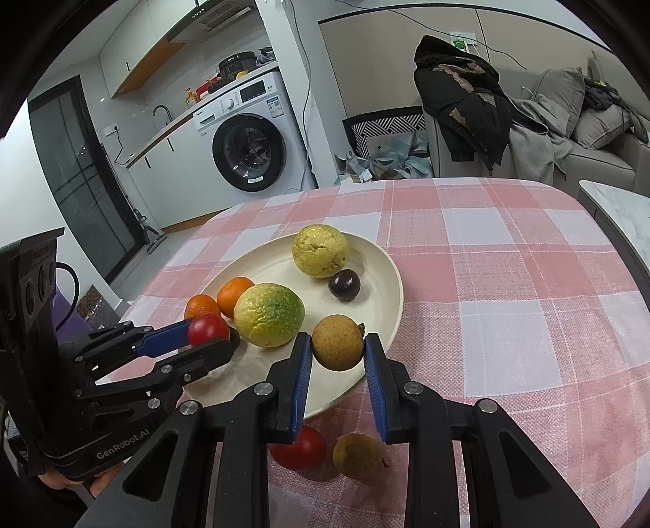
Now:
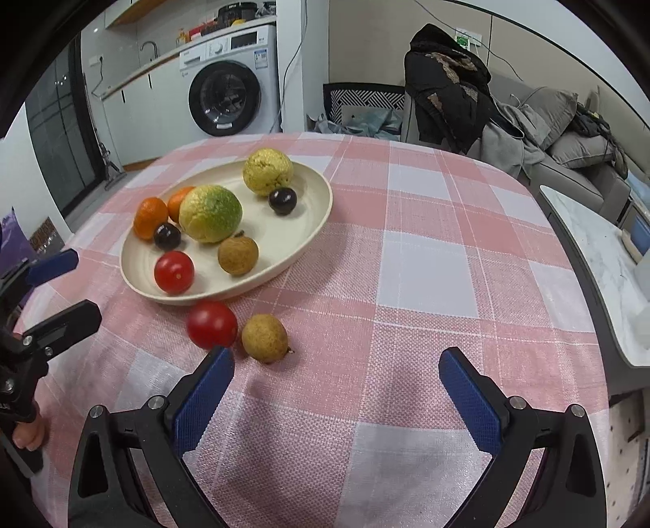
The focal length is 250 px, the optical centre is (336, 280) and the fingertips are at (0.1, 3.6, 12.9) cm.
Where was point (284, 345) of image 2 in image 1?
[379, 463]
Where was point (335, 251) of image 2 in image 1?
[414, 340]
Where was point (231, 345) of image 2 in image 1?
[322, 464]
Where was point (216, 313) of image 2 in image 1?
[303, 437]
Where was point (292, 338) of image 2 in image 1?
[386, 453]
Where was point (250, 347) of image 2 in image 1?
[343, 467]
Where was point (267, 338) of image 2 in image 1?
[361, 461]
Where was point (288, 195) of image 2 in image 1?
[350, 279]
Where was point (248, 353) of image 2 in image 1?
[341, 472]
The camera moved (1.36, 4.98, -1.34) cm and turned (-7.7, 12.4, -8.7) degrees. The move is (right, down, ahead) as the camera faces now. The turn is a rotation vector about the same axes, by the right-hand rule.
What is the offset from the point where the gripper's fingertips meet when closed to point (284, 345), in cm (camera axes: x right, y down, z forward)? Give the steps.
In image 1: (379, 463)
Lens distortion: too large to triangulate
Depth by eye: about 13.6 cm
Right of the camera: about -2.9 cm
Down from the camera: about 3.7 cm
Offset = (right, down, depth) - fingertips = (-2.9, 3.7, 13.6) - (0.1, 3.6, 12.9) = (-3.0, 0.1, 0.7) cm
Between the fingers? maybe
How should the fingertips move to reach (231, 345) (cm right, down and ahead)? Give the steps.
In image 1: (322, 464)
Lens distortion: too large to triangulate
Depth by eye: about 14.1 cm
Right of the camera: about -6.4 cm
Down from the camera: about 4.0 cm
Offset = (right, down, depth) - fingertips = (-6.4, 4.0, 14.1) - (0.1, 3.6, 12.9) = (-6.5, 0.4, 1.2) cm
Between the fingers? no
